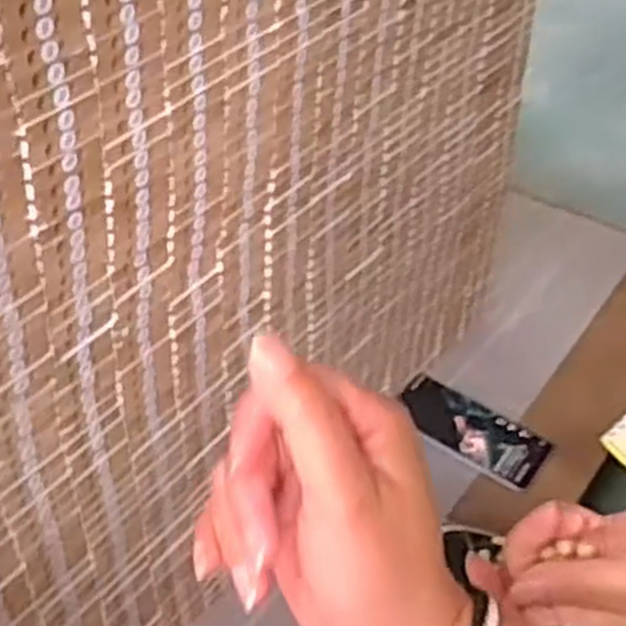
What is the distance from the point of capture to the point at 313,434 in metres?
0.309

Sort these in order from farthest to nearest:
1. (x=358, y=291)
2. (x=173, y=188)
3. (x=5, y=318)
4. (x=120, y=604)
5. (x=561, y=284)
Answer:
(x=561, y=284) > (x=358, y=291) > (x=120, y=604) > (x=173, y=188) > (x=5, y=318)

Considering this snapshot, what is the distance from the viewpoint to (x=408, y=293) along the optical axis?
964 millimetres

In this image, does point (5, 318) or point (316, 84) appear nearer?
point (5, 318)

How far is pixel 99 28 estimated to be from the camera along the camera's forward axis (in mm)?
442

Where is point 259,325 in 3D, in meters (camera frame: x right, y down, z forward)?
(-0.043, 0.009, 0.736)

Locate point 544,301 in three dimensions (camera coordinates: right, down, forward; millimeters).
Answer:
(284, -16, 1189)

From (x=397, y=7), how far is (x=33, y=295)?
1.179 feet

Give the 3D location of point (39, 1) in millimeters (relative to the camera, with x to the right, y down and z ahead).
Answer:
(-124, -141, 404)

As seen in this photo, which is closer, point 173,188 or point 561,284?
point 173,188

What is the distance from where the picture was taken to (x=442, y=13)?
74.7 centimetres

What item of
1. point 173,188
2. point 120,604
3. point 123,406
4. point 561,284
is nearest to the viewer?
point 173,188

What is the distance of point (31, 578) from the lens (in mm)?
624

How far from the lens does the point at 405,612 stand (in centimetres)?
31.7

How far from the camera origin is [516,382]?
1133mm

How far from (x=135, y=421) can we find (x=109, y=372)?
0.220ft

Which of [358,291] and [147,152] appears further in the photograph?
[358,291]

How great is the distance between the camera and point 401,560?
0.316 m

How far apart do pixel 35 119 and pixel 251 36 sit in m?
0.166

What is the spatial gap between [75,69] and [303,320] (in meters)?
0.380

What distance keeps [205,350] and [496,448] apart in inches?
18.31

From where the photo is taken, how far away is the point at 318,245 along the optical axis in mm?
750

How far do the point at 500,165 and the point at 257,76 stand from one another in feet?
1.595
